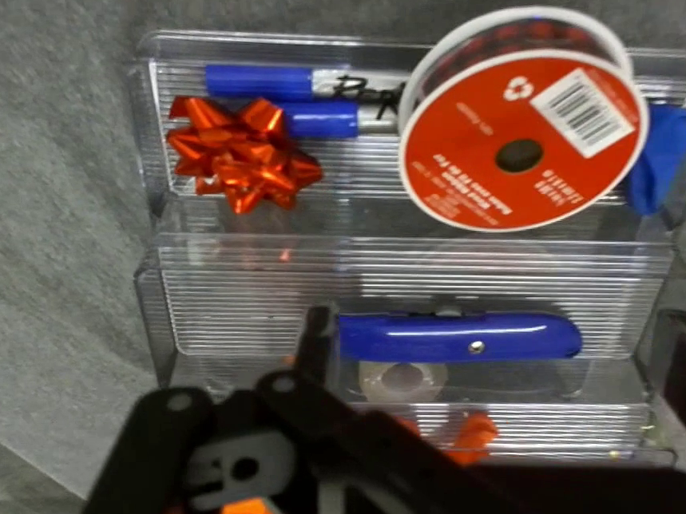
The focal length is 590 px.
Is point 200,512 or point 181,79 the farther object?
point 181,79

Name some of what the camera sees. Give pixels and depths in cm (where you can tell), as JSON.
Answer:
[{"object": "blue box cutter", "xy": [459, 335], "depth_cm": 28.5}, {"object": "clear divided tray", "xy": [399, 239]}, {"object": "red ribbon spool", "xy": [464, 140], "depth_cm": 22.8}, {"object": "red bow", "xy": [244, 156], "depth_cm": 25.2}]

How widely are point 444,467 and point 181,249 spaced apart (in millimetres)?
234

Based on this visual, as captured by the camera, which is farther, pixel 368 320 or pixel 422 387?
pixel 422 387

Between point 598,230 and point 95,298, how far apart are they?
0.281 metres

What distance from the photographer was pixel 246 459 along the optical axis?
0.374 feet

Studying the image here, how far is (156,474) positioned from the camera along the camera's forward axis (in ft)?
0.298

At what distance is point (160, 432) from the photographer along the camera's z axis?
0.330 feet

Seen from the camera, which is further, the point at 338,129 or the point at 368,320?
the point at 368,320

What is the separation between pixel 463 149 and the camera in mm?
231

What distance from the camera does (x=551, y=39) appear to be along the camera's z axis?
201 mm

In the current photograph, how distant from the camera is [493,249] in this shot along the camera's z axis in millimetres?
277

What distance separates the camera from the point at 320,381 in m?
0.124

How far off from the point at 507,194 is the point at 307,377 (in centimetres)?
16.1

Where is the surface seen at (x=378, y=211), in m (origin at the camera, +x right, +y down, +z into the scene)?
(0.017, -0.022, 0.279)

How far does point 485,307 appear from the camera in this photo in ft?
0.953

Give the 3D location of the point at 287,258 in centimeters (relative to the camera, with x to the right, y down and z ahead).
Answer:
(-2.7, 0.1, 29.1)

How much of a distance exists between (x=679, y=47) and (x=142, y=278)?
0.277m
